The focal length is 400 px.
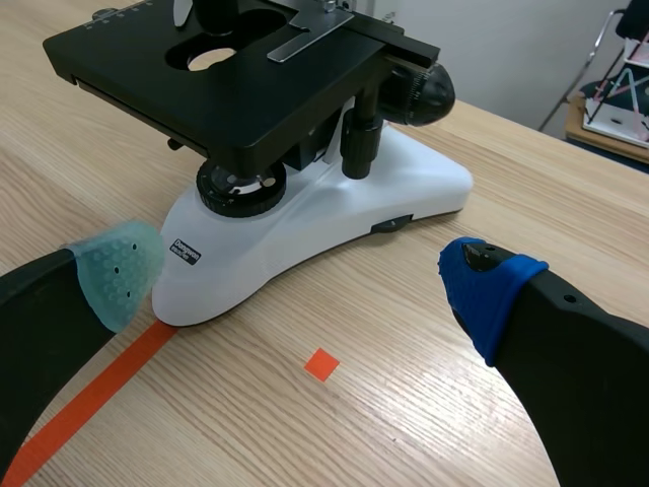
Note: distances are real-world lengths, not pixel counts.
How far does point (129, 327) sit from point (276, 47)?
22.8cm

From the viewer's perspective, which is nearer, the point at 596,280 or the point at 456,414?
the point at 456,414

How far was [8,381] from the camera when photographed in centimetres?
7.6

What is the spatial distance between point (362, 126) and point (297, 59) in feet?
0.256

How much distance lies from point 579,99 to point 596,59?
0.175m

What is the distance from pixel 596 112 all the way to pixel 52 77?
1120mm

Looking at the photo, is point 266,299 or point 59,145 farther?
point 59,145

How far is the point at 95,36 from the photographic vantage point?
202mm

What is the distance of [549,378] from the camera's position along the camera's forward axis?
0.268 ft

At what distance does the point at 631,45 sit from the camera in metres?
0.925

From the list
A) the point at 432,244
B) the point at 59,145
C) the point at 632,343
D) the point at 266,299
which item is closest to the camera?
the point at 632,343

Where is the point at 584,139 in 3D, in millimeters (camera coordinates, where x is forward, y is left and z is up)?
(954, -617, 248)

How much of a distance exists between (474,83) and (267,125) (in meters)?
1.325

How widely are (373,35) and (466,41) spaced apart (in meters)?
1.182

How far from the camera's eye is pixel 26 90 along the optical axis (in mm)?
473

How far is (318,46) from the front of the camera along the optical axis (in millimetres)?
206

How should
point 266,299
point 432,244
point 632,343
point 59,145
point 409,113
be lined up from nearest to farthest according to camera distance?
1. point 632,343
2. point 409,113
3. point 266,299
4. point 432,244
5. point 59,145

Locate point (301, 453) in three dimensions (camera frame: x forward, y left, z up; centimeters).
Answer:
(25.5, 1.9, -13.7)

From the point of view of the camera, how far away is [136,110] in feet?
0.601

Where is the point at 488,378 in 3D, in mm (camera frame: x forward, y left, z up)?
(292, -117, -102)

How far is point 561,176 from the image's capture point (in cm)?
43.6

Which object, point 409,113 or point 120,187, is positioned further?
point 120,187

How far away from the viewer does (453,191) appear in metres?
0.361
